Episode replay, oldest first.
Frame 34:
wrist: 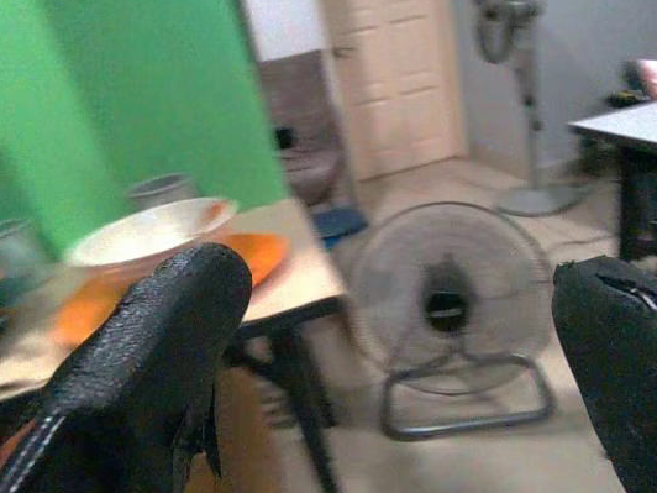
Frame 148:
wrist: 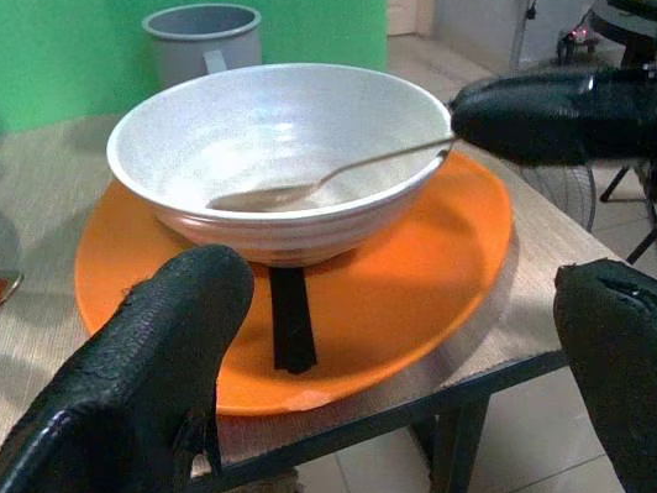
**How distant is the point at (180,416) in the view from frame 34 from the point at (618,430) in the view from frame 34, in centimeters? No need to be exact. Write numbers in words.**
Seven centimetres.

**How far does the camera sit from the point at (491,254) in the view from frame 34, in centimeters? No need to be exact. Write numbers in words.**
One hundred centimetres.

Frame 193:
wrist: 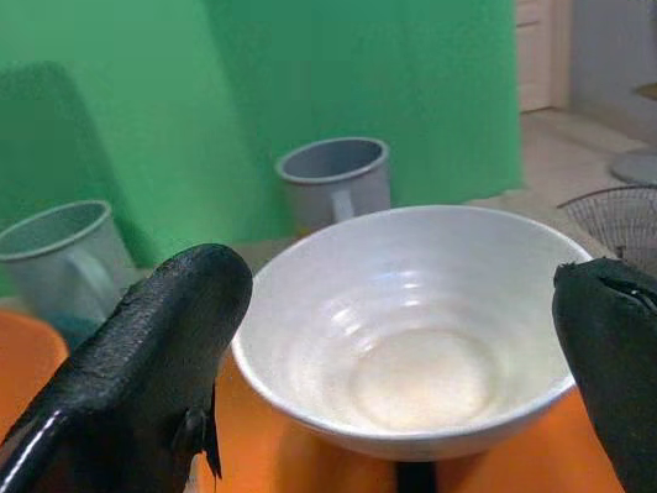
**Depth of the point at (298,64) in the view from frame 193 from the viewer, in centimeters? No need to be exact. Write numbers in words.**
Thirty-eight centimetres.

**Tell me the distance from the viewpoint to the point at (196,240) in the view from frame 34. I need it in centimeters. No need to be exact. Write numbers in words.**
Forty-seven centimetres.

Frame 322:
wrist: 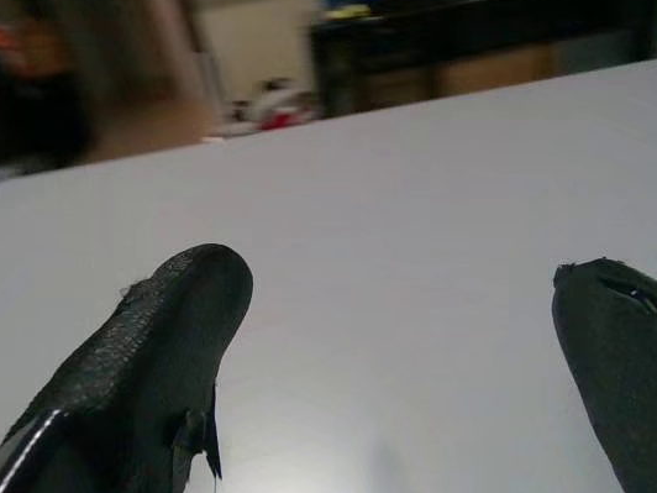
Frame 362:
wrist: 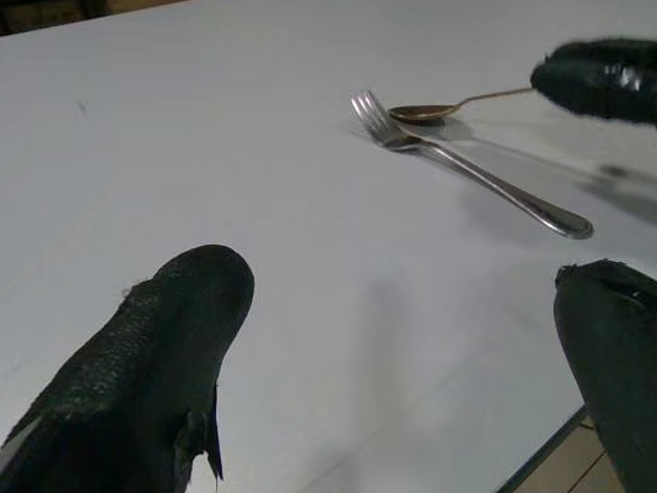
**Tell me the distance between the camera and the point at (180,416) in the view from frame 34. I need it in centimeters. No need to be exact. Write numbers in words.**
Seven centimetres.

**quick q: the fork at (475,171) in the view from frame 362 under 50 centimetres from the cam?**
Yes.

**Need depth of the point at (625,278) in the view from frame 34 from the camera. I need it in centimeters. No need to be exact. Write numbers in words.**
Eight centimetres.

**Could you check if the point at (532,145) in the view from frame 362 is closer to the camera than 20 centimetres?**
No.

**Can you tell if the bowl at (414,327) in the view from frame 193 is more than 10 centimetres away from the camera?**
Yes.

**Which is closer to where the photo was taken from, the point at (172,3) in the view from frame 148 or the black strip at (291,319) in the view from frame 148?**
The black strip at (291,319) in the view from frame 148.

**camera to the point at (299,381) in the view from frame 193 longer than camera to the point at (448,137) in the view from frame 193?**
No.

